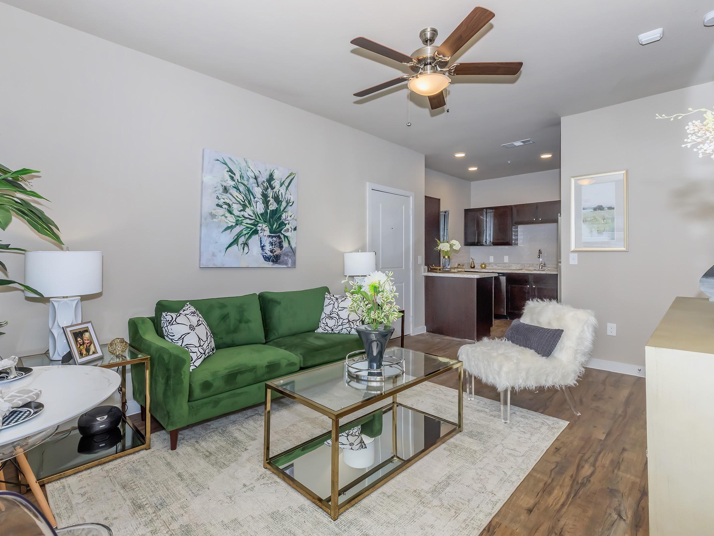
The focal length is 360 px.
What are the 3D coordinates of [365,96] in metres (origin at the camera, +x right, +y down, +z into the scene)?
(0.07, -1.58, 3.36)

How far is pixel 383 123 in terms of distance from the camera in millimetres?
4349

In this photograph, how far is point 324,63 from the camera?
3.00 metres

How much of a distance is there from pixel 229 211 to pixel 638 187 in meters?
4.08

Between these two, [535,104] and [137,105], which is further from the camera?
[535,104]

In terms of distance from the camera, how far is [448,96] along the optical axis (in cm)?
338

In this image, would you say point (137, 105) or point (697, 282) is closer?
point (137, 105)

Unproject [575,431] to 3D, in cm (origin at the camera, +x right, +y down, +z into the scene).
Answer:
(151, 113, 256)

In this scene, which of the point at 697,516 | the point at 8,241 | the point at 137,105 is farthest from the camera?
the point at 137,105

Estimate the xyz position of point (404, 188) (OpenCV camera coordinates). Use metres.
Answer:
(0.69, -1.17, 5.34)

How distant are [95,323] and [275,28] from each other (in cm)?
248

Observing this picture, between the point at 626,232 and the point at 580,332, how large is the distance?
178cm

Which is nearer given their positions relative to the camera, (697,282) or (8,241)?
(8,241)

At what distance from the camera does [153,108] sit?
2882 millimetres

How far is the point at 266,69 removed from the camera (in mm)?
3098

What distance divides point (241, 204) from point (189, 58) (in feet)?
4.03

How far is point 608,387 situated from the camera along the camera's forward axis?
11.3 feet

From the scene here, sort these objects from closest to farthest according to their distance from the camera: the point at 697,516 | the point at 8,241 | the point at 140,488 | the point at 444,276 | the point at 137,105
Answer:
the point at 697,516
the point at 140,488
the point at 8,241
the point at 137,105
the point at 444,276

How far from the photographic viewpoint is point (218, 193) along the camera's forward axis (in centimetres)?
325

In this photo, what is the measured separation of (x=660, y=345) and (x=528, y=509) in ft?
4.04

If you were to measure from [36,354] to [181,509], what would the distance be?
4.91 feet

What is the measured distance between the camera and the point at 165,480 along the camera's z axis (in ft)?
6.32

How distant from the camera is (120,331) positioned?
2.76 m
